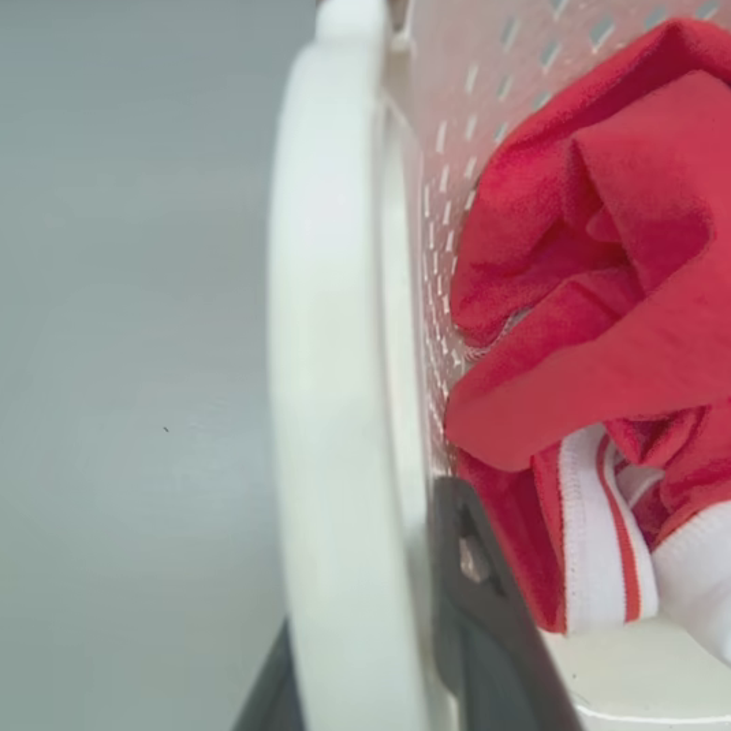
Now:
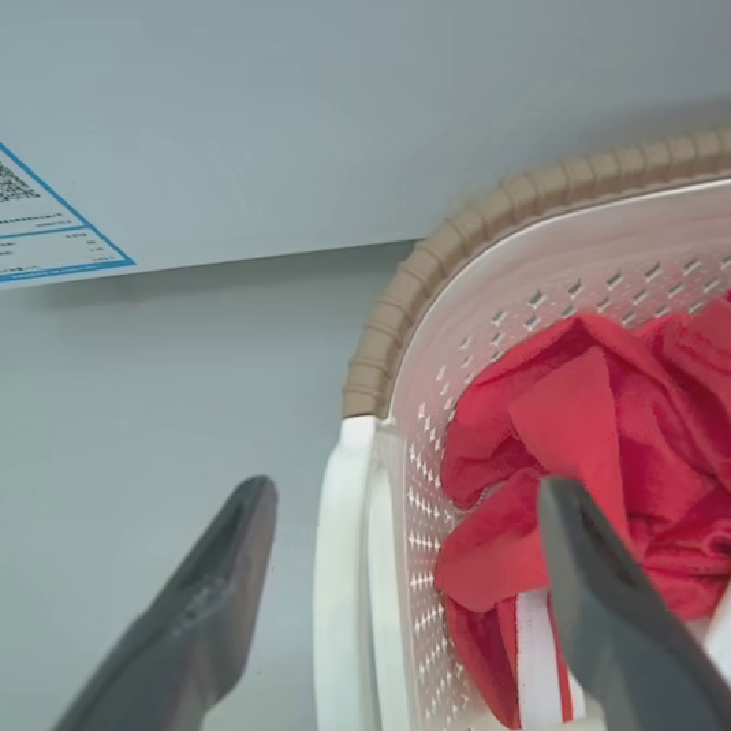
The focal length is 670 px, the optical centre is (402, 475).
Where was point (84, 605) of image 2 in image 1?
out of view
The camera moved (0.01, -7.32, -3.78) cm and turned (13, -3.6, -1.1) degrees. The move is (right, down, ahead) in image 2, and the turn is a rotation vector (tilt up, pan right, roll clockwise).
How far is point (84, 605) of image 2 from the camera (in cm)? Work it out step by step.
In image 1: out of view, so can't triangulate
Depth by eye ≈ 29.2 cm
